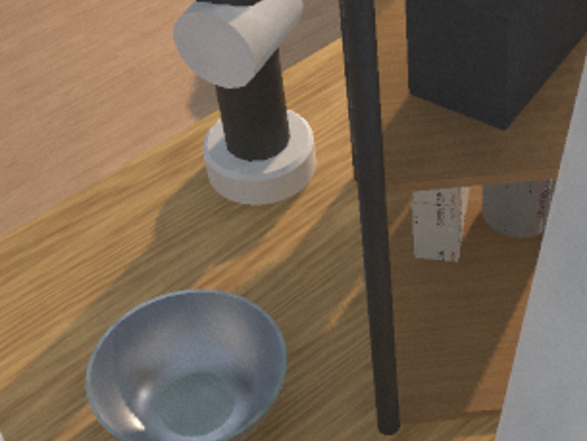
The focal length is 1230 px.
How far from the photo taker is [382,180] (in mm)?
680

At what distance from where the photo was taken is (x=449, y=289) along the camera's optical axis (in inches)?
36.64

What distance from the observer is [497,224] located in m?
0.953

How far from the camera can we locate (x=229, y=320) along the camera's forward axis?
904mm

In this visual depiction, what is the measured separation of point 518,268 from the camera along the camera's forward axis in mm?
938

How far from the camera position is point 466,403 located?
859 mm

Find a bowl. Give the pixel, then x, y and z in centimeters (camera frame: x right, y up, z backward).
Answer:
(187, 374), at (-7.6, -11.2, -90.5)

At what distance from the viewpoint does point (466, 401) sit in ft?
2.821
